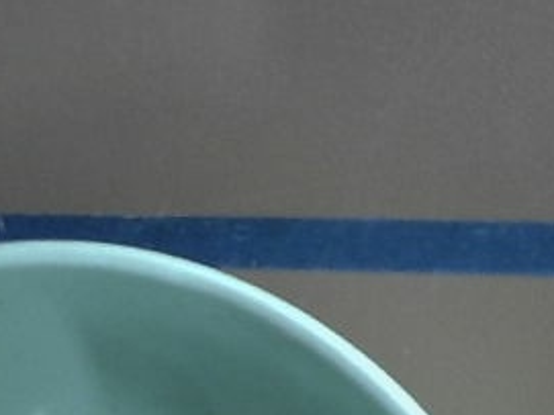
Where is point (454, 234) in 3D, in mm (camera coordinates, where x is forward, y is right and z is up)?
(171, 32, -5)

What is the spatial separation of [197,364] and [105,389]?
0.059ft

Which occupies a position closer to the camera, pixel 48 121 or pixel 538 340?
pixel 538 340

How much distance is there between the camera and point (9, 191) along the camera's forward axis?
193 millimetres

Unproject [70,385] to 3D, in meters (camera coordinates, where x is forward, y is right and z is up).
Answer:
(0.173, -0.036, -0.031)

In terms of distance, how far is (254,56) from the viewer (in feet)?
0.593

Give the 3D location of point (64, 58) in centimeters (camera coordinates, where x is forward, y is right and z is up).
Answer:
(19.0, -4.1, 2.9)

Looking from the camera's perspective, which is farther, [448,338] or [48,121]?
[48,121]

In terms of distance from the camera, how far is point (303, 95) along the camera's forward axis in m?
0.178

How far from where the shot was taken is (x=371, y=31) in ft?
0.574

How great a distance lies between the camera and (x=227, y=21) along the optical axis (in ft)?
0.598

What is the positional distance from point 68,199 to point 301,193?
0.151ft

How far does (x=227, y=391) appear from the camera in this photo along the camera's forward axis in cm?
16.9

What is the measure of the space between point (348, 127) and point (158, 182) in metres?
0.038

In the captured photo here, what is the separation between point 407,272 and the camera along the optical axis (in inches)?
6.80

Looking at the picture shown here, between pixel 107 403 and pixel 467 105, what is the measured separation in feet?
0.275

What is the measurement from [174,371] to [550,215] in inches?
2.83

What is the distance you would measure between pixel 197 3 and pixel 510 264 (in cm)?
7.7

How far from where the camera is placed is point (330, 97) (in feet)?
0.580

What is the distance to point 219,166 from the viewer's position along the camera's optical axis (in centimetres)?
18.2

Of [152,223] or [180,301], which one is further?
[152,223]
